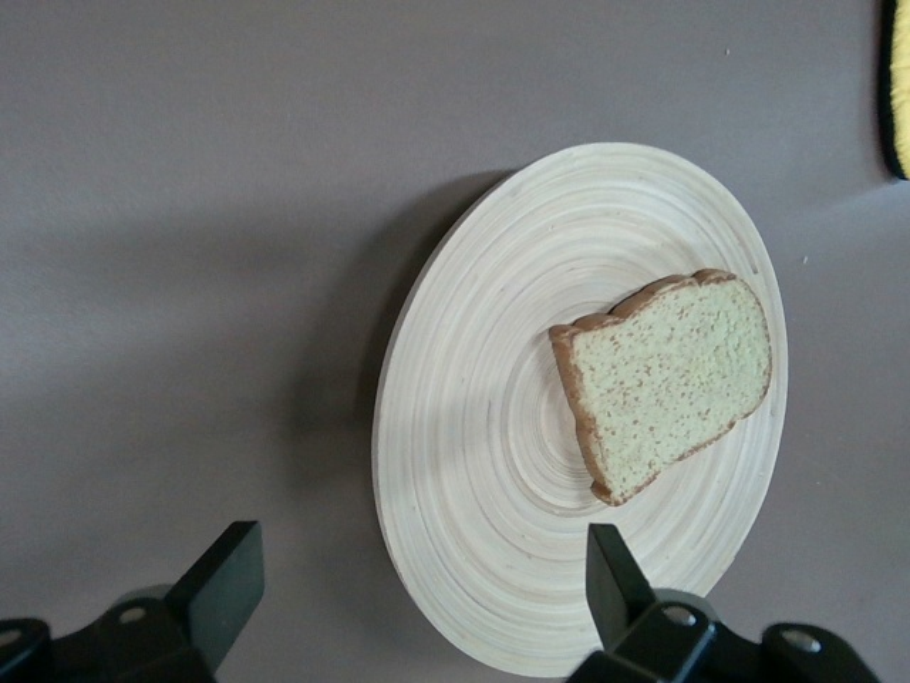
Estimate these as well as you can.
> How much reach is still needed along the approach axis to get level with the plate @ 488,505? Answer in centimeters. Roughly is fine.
about 13 centimeters
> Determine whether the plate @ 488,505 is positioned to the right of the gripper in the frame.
yes
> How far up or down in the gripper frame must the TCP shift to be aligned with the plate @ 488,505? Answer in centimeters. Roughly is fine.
down 4 centimeters
